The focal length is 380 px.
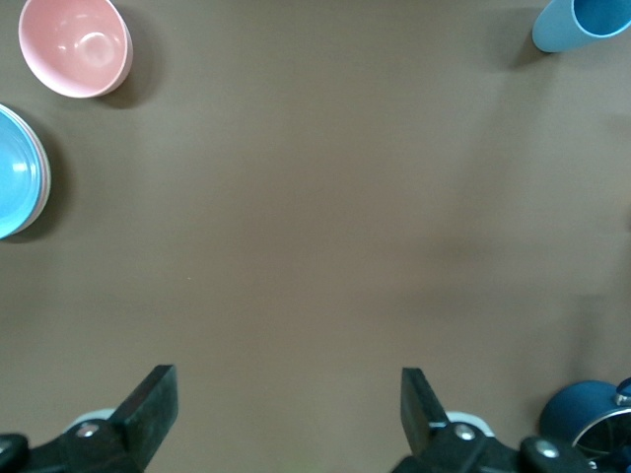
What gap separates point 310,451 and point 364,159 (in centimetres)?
50.0

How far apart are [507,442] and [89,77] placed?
34.14 inches

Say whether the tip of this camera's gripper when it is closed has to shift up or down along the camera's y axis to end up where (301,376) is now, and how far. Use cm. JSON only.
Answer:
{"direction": "down", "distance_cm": 16.8}

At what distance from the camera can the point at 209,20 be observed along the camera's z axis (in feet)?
1.701

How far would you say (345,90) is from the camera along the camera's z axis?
534 millimetres

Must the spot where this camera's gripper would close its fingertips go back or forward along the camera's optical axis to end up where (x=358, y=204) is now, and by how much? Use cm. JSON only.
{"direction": "forward", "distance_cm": 40.2}

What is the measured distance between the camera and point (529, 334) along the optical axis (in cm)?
60.6

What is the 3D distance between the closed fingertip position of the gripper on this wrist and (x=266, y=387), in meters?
0.507

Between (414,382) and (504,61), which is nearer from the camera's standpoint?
(414,382)

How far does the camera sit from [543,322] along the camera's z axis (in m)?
0.601

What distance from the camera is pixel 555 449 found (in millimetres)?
94

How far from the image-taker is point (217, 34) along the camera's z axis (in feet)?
1.713

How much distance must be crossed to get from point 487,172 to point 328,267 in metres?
0.272

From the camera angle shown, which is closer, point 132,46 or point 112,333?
point 132,46

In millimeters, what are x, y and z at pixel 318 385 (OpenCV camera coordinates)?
(1, 243, 627)

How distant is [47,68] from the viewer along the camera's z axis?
496 millimetres

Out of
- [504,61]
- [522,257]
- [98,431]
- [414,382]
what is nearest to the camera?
[98,431]

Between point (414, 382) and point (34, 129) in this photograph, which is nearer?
point (414, 382)

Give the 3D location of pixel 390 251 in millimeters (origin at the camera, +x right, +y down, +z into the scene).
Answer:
(110, 21, 580)

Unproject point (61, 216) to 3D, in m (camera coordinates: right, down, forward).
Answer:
(-0.390, -0.033, 0.574)

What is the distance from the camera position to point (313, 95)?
0.535 meters

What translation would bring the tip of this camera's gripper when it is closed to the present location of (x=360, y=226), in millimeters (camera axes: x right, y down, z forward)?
(74, -78, 408)

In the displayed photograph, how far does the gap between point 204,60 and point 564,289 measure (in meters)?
0.637

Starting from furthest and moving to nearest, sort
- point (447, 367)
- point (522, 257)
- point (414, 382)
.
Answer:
point (447, 367) > point (522, 257) > point (414, 382)

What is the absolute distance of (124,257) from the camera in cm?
58.7

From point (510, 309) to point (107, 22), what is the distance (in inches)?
27.95

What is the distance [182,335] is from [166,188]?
0.235 m
